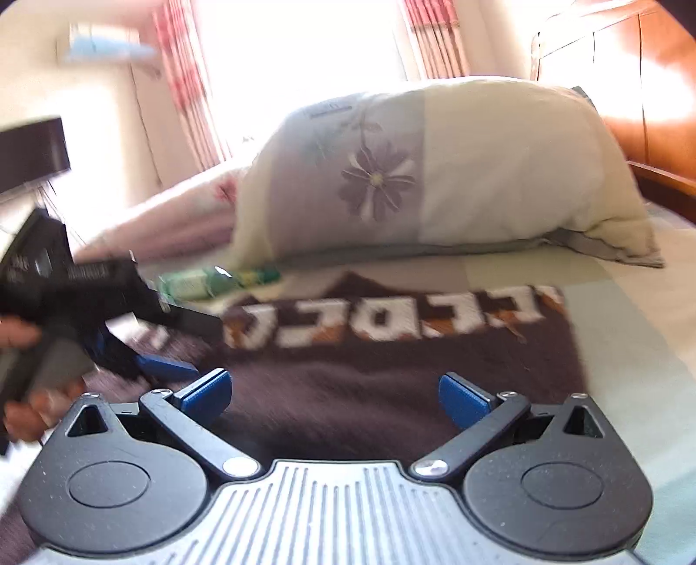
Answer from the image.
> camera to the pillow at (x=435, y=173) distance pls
36.4 cm.
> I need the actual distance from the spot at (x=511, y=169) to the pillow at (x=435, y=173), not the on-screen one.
9.6 cm.
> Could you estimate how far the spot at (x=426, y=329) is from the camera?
22.8 cm.
